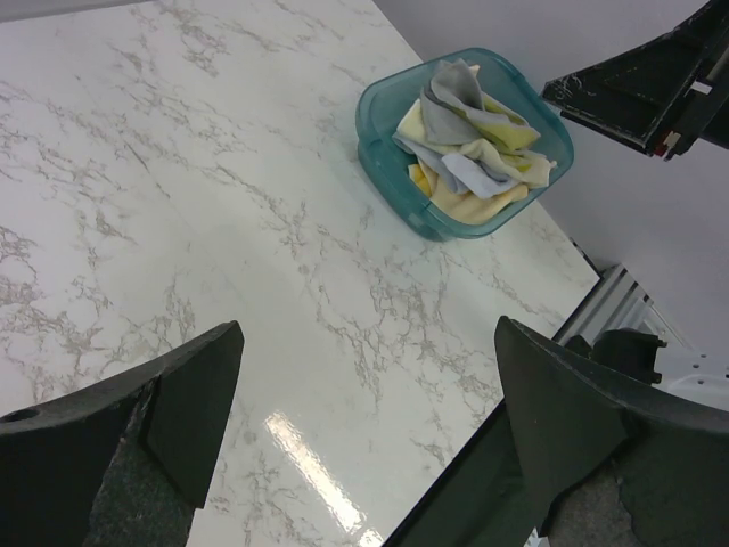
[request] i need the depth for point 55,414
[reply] About 0.074 metres from the camera.
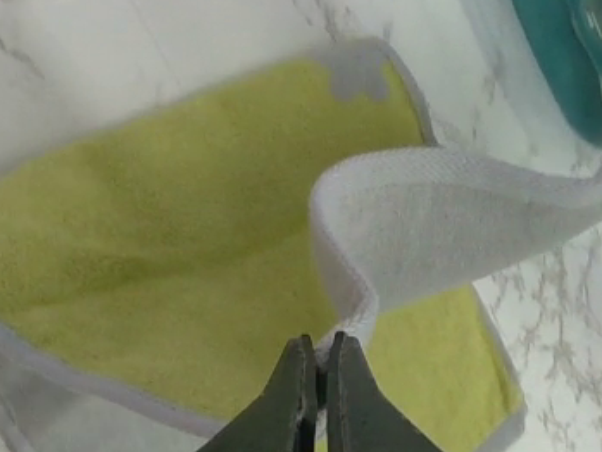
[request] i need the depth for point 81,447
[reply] About 0.278 metres from the camera.
